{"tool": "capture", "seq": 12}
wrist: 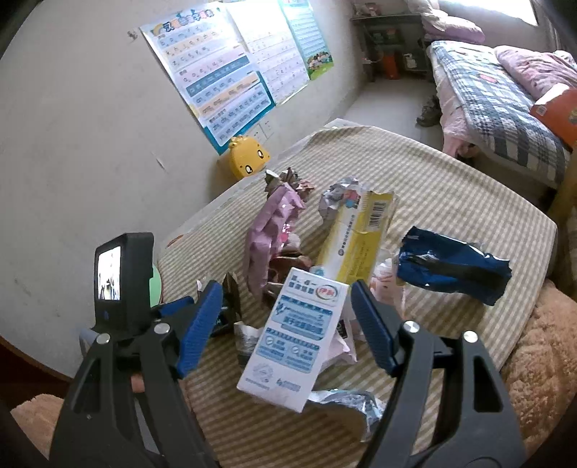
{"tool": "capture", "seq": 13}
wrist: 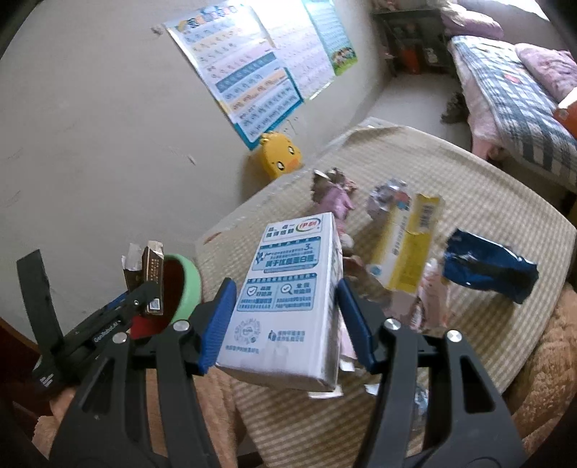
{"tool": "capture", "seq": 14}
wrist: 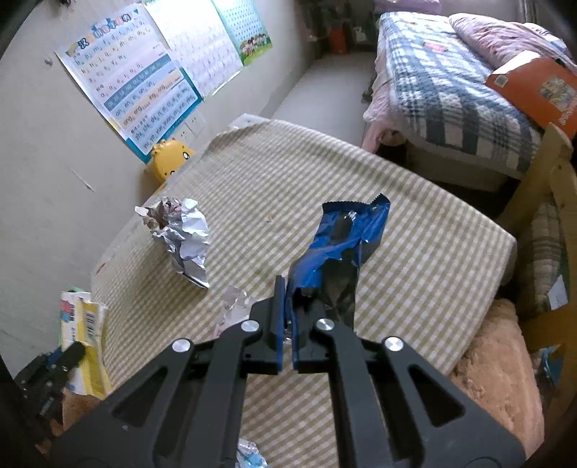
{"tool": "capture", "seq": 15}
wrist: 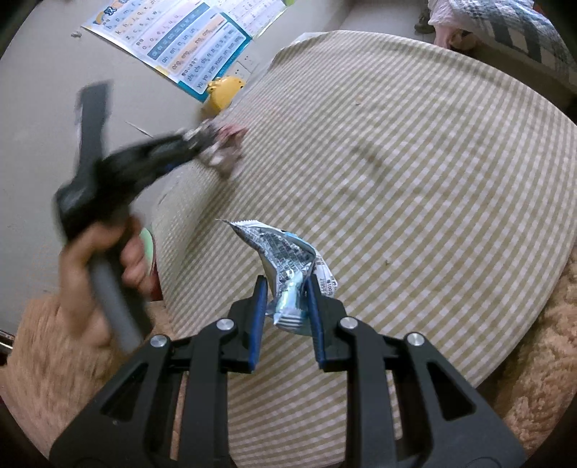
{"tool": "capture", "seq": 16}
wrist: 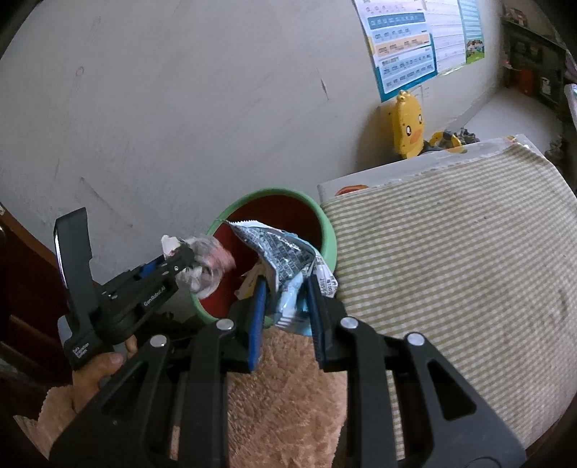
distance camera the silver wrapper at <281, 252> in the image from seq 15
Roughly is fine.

13 centimetres or so.

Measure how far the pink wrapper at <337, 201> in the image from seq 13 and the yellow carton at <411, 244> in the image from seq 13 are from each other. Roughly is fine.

Approximately 9 centimetres.

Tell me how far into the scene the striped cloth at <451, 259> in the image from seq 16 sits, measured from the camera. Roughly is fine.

22 centimetres.

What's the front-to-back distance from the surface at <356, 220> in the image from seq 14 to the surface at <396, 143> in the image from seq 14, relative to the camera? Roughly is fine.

It's 14 centimetres deeper.

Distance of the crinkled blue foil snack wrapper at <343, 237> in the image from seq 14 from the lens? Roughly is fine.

Close to 14 centimetres.

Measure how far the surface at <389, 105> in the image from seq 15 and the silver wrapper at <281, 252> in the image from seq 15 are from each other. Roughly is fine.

That's roughly 18 centimetres.

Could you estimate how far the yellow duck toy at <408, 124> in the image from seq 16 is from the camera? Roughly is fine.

The depth is 56 centimetres.

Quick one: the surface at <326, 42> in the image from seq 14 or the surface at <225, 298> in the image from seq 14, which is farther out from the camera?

The surface at <326, 42> in the image from seq 14 is the more distant one.

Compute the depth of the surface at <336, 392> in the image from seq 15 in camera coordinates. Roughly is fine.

Maybe 13 centimetres.

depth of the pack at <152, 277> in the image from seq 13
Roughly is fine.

It's about 20 centimetres away.

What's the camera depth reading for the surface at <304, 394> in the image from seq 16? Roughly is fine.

Roughly 15 centimetres.

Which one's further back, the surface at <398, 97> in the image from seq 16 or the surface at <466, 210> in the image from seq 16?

The surface at <398, 97> in the image from seq 16 is more distant.

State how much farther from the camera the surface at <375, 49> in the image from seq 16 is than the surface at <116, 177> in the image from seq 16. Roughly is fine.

By about 7 centimetres.

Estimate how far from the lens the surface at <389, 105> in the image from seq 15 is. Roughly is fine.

Approximately 18 centimetres.

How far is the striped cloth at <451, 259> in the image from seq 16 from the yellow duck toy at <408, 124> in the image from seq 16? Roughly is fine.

Straight line: 52 centimetres.

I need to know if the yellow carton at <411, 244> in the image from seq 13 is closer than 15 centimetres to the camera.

no

